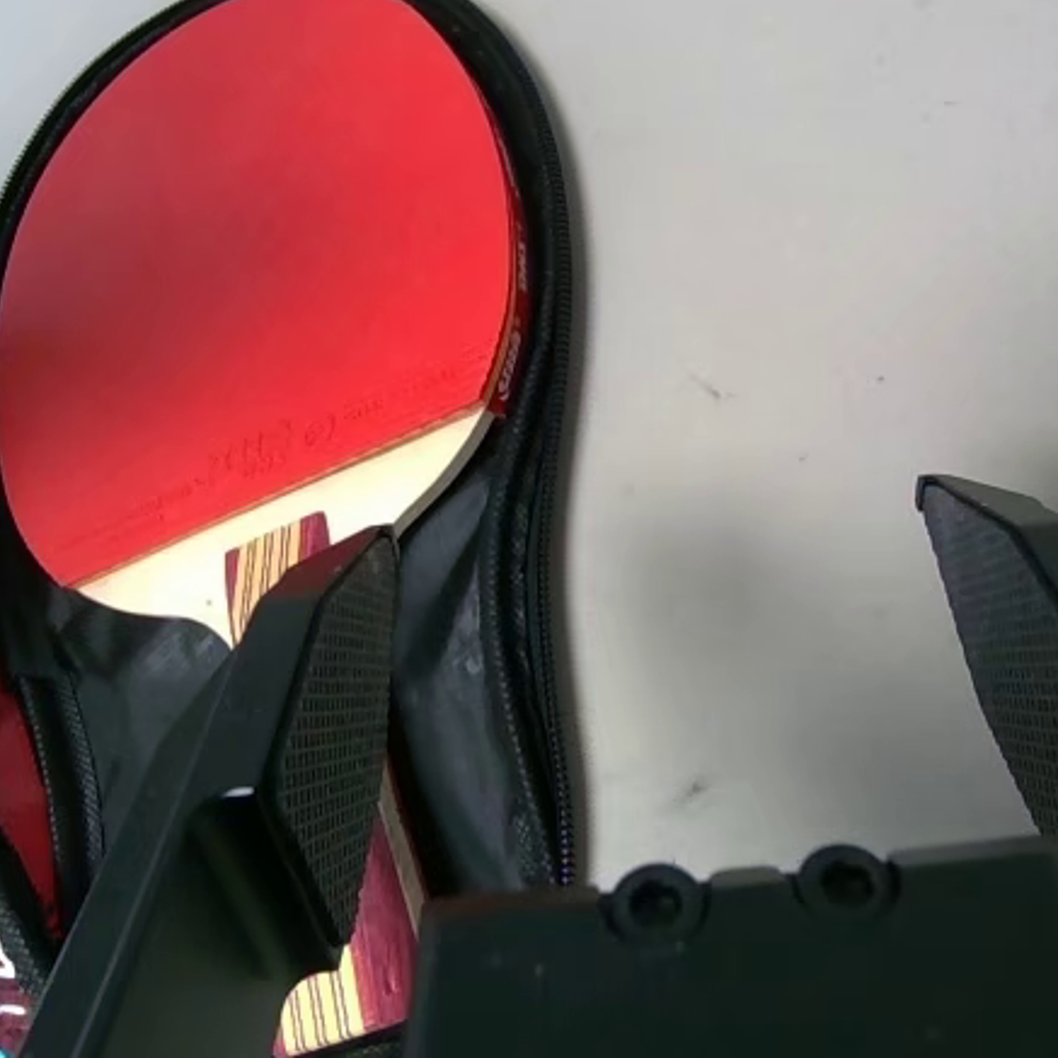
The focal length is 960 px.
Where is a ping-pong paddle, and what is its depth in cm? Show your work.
Position in the image: (262, 318)
Endpoints: (0, 470), (495, 135)
Size in the image = sqrt((495 - 0)**2 + (470 - 135)**2) = 598 px
Actual size ~ 15.1 cm
Distance = focal length * actual size / size in the image = 960 * 15.1 / 598 = 24.2 cm
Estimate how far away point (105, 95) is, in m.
0.268
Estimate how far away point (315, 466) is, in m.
0.211
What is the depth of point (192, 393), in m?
0.227
